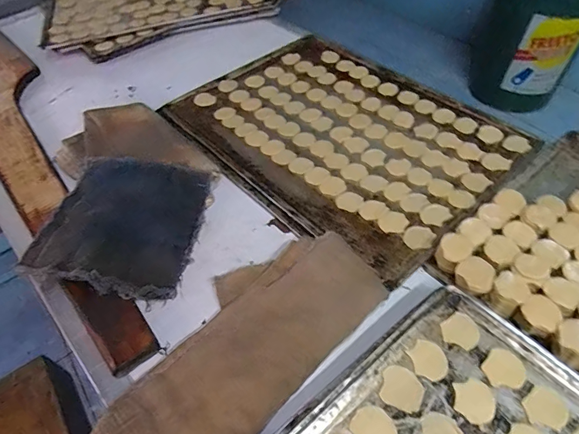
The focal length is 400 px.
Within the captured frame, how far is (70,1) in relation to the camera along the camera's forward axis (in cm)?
82.6

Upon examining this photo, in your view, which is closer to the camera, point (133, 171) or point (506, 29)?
point (133, 171)

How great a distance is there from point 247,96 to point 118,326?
41.3 centimetres

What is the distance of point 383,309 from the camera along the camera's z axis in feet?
1.338

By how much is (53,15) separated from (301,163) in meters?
0.657

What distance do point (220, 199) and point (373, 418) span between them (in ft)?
1.009

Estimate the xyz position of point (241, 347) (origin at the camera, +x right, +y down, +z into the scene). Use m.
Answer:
(-0.044, 0.119, 0.365)

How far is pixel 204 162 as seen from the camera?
528 mm

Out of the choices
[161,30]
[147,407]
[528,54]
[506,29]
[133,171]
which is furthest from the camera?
[506,29]

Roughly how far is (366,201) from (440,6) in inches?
76.33

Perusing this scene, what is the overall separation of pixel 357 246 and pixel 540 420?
22.1 centimetres

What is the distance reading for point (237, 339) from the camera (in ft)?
1.218

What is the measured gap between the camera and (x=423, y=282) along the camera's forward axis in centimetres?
42.5

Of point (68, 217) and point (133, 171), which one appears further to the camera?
point (133, 171)

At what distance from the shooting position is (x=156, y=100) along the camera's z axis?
705 mm

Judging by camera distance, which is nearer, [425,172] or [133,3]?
[425,172]

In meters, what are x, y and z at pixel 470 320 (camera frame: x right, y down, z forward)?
(0.161, 0.092, 0.357)

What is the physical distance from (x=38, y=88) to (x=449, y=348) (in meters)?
0.755

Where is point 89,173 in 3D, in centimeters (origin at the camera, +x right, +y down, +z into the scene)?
(-25.9, -5.7, 51.9)

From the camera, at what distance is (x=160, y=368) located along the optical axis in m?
0.365

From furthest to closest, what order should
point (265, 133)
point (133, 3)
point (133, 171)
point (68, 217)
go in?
point (133, 3)
point (265, 133)
point (133, 171)
point (68, 217)

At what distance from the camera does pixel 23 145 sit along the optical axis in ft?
1.867

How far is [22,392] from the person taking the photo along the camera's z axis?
959 mm
